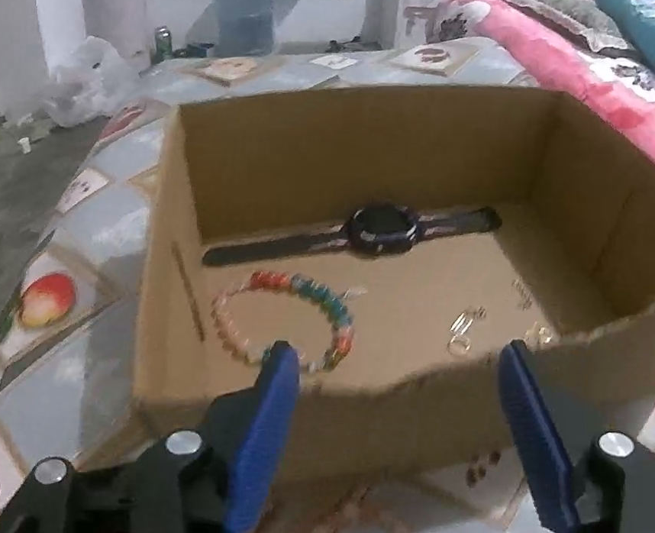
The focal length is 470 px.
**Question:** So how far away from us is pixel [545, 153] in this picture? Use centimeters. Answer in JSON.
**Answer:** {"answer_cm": 35.8}

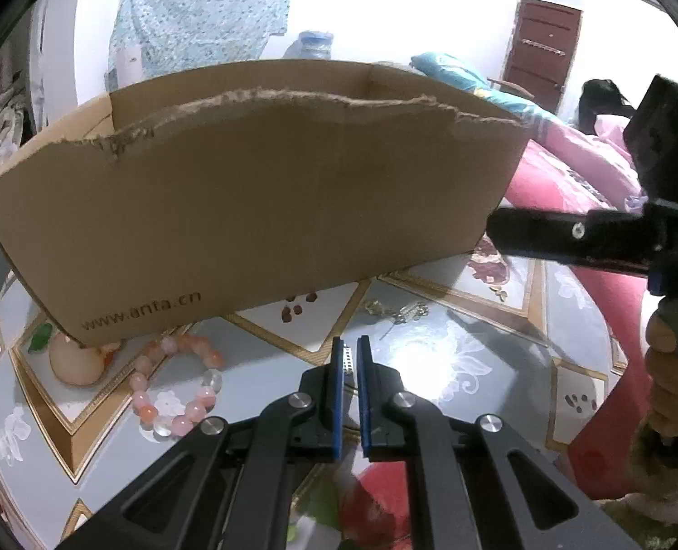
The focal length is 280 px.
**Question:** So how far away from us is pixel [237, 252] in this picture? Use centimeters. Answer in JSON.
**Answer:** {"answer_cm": 11.9}

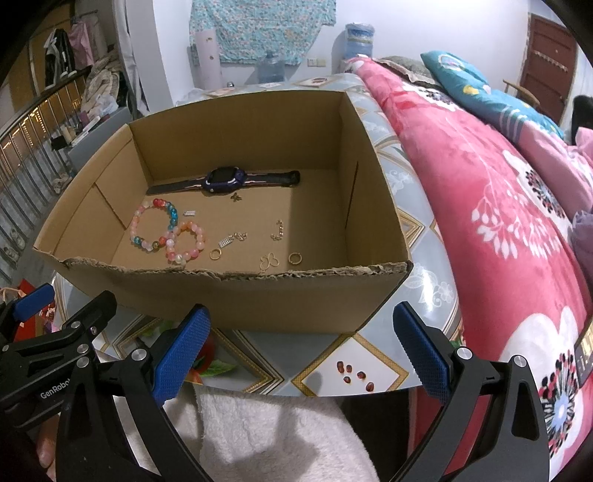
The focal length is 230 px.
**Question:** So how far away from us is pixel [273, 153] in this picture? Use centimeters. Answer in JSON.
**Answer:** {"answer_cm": 27.6}

